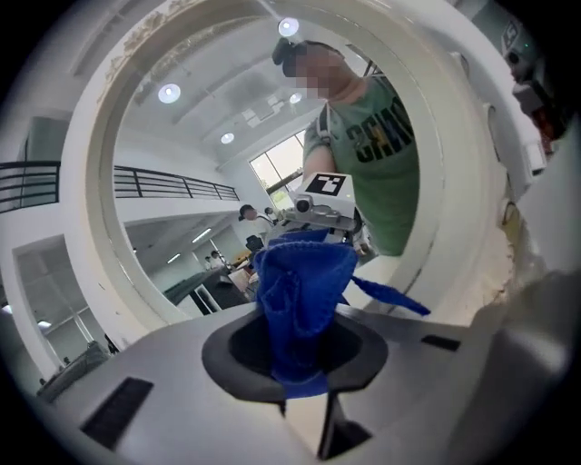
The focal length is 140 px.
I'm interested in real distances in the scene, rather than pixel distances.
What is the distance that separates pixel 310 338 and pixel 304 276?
41 mm

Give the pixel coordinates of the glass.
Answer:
[266, 171]

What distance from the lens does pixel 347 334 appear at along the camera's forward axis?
0.062 metres

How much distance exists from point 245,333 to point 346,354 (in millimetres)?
61

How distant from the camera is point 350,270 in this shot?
0.080 m

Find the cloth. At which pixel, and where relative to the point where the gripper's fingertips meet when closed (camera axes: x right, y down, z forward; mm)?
[303,281], offset (1, -22, -27)

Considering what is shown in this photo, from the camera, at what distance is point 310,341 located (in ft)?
0.245

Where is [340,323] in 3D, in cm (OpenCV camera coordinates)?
(3.0, 5.3, 6.8)

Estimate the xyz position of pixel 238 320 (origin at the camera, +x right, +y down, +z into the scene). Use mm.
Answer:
(-30, 52, 70)

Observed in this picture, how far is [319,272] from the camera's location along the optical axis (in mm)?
83

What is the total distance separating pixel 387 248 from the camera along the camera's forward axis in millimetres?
495

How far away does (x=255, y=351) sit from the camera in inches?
2.78

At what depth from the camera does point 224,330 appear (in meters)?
0.060

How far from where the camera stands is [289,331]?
0.075 m

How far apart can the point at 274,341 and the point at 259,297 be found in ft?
0.103
